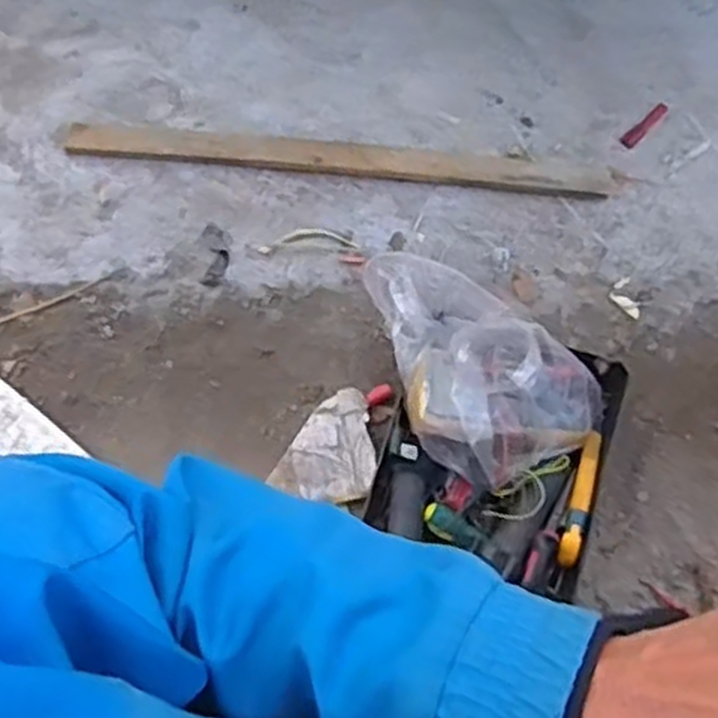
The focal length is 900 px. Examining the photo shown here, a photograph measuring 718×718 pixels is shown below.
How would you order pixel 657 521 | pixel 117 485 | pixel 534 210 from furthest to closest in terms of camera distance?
pixel 534 210 > pixel 657 521 > pixel 117 485

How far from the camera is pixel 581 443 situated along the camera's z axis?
913 mm

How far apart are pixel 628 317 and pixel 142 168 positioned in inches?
23.81

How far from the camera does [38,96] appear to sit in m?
1.102

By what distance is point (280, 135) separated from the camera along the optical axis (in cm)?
107.4

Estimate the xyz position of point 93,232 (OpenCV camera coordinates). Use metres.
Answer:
(-0.324, -0.154, 1.085)

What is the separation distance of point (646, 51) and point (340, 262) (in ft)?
1.532

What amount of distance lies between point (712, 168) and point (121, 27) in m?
0.759

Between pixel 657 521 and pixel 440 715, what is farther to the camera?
pixel 657 521

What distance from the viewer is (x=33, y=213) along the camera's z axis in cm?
108.5

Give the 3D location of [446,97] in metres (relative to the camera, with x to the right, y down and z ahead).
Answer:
(0.108, -0.322, 1.102)

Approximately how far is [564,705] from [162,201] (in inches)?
35.34

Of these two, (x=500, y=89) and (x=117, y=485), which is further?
(x=500, y=89)

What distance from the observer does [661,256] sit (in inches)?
40.85

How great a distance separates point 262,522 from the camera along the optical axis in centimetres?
38.5

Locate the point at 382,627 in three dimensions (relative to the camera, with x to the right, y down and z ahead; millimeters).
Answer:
(8, 99, 334)

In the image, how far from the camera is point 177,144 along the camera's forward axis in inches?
42.56

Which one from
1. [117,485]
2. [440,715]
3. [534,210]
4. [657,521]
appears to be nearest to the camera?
[440,715]

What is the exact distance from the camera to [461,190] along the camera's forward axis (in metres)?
1.040

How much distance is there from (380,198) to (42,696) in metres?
0.864

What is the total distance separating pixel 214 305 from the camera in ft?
3.458

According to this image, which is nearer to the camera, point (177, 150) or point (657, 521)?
point (657, 521)
